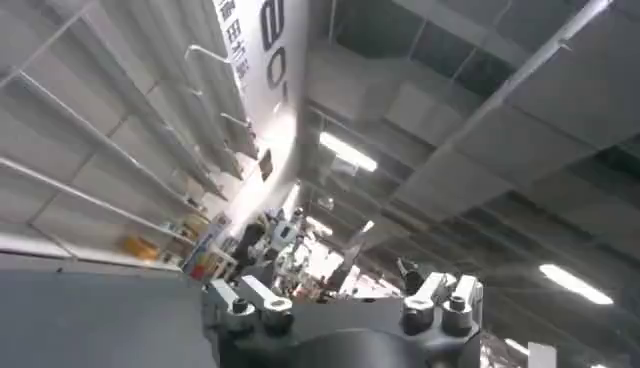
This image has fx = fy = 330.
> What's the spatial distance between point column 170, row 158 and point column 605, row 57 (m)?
3.47 m
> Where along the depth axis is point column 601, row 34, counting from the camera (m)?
2.24 m
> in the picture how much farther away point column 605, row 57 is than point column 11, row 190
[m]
0.72 m
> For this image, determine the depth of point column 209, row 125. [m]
2.94 m
